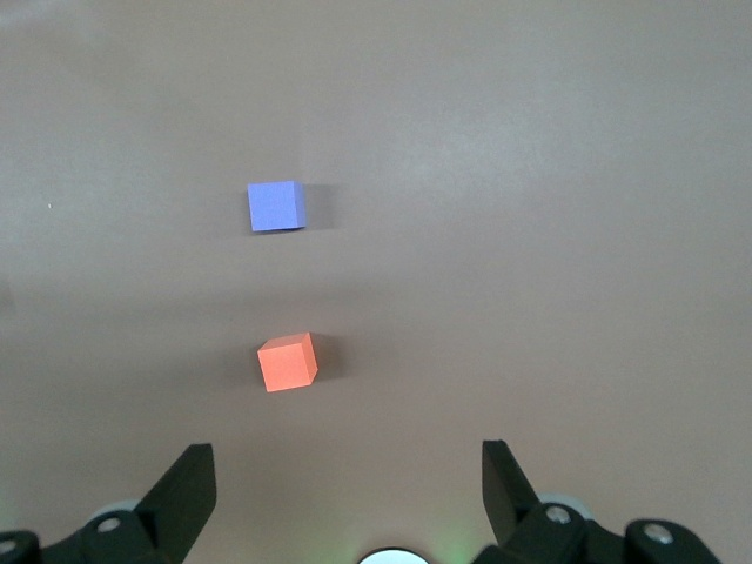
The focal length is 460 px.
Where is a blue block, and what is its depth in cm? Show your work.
Pixel: (277, 202)
Opposite edges: (275, 183), (279, 229)
Span in the image = √((279 - 275)² + (229 - 183)²) = 46 px
True span ≈ 5.9 cm
Depth = focal length × true span / span in the image = 460 × 5.9 / 46 = 59.0 cm
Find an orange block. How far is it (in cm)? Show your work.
Pixel: (286, 357)
Opposite edges: (261, 368), (314, 357)
Span in the image = √((314 - 261)² + (368 - 357)²) = 54 px
True span ≈ 7.4 cm
Depth = focal length × true span / span in the image = 460 × 7.4 / 54 = 63.0 cm
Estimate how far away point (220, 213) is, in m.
0.65
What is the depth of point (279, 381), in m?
0.62
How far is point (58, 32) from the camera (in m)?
0.62
